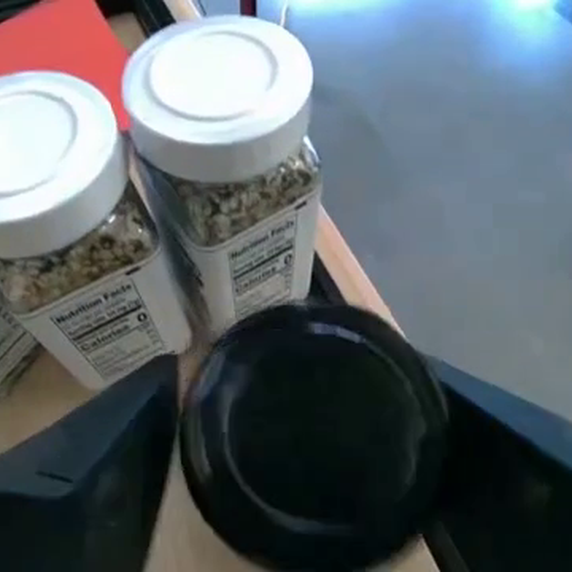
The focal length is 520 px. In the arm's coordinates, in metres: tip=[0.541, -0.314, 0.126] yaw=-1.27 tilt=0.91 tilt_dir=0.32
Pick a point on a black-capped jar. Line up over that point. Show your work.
Black-capped jar: pixel (310, 429)
Spot straight below the gripper: (297, 375)
Error right in the image: about 0.000 m
Error up in the image: about -0.018 m
Image right, in the arm's axes = (cos(yaw), sin(yaw)) = (cos(-1.27), sin(-1.27)) = (0.296, -0.955)
Image up, in the arm's axes = (-sin(yaw), cos(yaw)) = (0.955, 0.296)
Move = error right * image right + error up * image up = 0.000 * (0.296, -0.955) + (-0.018) * (0.955, 0.296) = (-0.017, -0.005) m
New position = tip + move = (0.541, -0.314) + (-0.017, -0.005) = (0.524, -0.319) m
Length of the move = sqrt((-0.017)^2 + (-0.005)^2) = 0.018 m
Lined up to begin with (within 0.02 m)? 0.018 < 0.02, so yes
